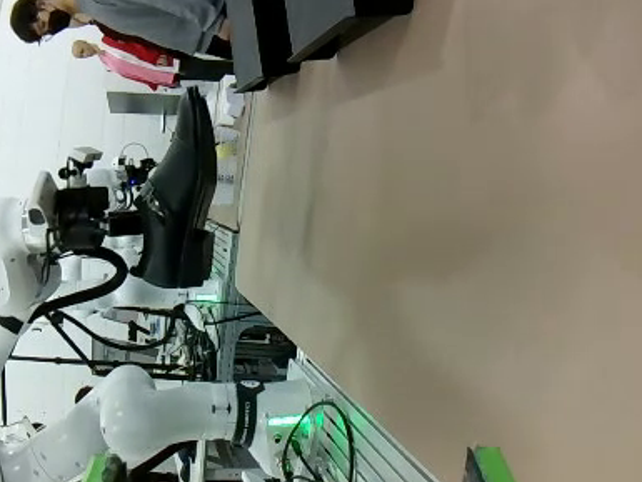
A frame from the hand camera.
Q: What distance separates the spot at <367, 119> from the camera? Report lengths in mm.
A: 663
Q: What distance separates the spot at <319, 117> from the camera? Report lengths in mm.
A: 833
Q: What distance separates the spot at <40, 381> from the camera? Report lengths in mm.
A: 4555
Q: What distance separates the spot at <404, 262> from the camera? Report lengths in mm.
A: 544
Q: What distance separates the spot at <294, 64> from the camera? Report lengths in mm.
A: 942
Q: What distance separates the spot at <10, 105> from the camera? Report lengths in mm.
A: 4730
Q: What is the distance between the camera and the spot at <336, 94>? Report lengths in mm.
A: 775
Q: how far between the spot at <40, 381> and the spot at <367, 119>
Report lengths in mm.
A: 4736
